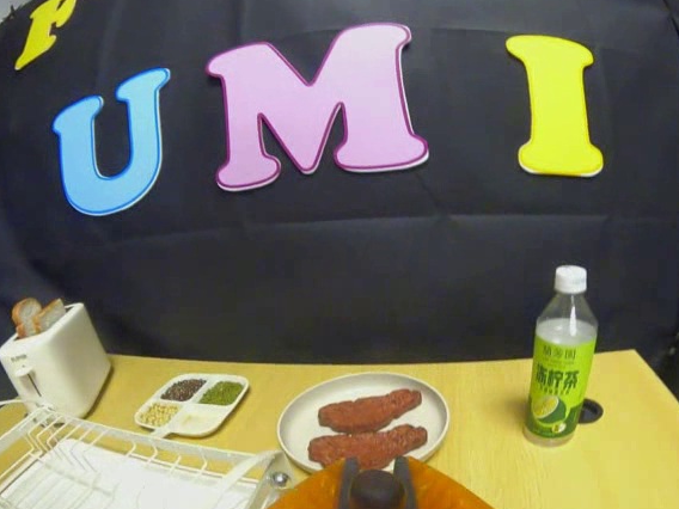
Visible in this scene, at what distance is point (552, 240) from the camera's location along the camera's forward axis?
0.576 m

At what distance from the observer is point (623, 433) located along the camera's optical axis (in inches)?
11.80

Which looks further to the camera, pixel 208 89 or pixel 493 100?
pixel 208 89

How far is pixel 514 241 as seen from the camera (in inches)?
23.04

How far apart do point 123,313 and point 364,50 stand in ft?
2.359

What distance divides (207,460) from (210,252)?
1.319 ft

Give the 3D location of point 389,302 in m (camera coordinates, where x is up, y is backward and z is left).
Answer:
(-0.090, -0.630, -0.080)

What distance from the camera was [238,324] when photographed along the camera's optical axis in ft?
2.224

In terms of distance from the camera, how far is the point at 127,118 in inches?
24.72

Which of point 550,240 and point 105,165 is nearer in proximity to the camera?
point 550,240

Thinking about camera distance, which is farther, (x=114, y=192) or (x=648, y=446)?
(x=114, y=192)

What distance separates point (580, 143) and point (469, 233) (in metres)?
0.267

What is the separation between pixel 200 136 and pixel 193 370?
0.460m

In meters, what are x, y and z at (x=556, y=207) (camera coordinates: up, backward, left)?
(0.099, -0.566, -0.348)

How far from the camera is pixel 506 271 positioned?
59.5cm

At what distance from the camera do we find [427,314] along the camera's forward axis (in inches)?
24.60

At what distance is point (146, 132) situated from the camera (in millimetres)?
628

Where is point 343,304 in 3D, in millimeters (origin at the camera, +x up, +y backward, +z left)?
(-93, -641, -6)

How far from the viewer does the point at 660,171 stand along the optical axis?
519 millimetres

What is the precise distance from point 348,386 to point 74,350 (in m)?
0.453

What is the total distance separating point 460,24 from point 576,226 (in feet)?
1.441

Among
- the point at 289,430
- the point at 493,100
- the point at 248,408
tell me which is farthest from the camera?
the point at 493,100

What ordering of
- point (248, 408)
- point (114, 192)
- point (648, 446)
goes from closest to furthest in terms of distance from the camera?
point (648, 446) < point (248, 408) < point (114, 192)
